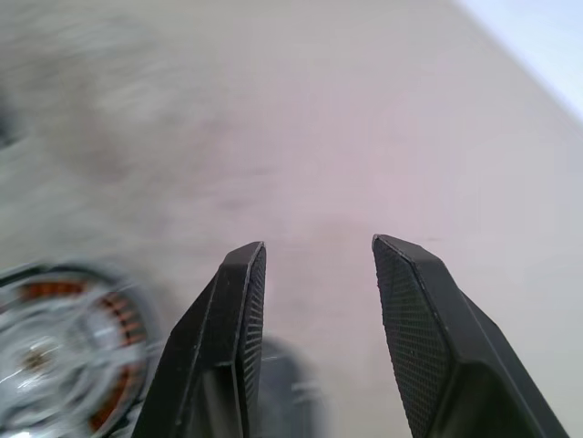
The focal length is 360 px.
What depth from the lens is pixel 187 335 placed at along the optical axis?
66 millimetres

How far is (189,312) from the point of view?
2.77 inches

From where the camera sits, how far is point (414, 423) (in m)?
0.073

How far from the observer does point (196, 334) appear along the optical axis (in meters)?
0.066

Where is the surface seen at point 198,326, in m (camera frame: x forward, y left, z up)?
(0.067, 0.017, -0.020)

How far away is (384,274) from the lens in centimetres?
9.4

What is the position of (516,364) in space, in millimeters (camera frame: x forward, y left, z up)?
(60, -39, -24)

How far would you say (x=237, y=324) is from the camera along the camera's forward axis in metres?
0.066

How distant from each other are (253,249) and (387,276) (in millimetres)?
35

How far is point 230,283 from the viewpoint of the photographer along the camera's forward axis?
7.5 cm

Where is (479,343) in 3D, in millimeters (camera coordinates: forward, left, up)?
(61, -32, -21)

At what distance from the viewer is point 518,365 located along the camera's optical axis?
0.060 meters

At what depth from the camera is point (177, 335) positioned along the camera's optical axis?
6.6 centimetres
